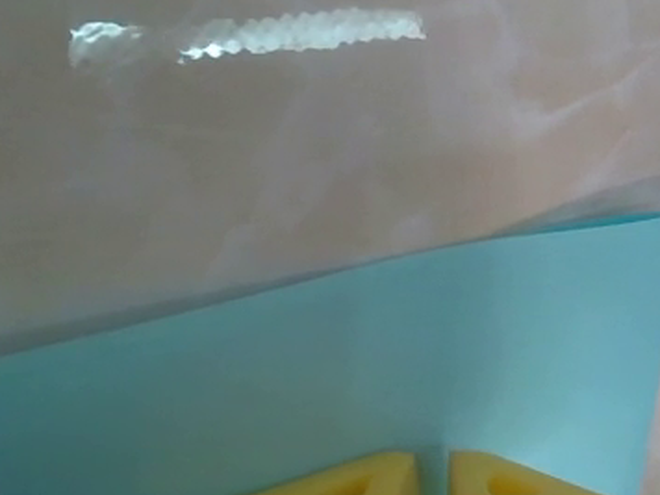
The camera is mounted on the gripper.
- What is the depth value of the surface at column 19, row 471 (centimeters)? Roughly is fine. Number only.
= 7
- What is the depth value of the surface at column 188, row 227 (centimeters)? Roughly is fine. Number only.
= 7
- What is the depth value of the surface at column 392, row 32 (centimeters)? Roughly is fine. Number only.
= 7
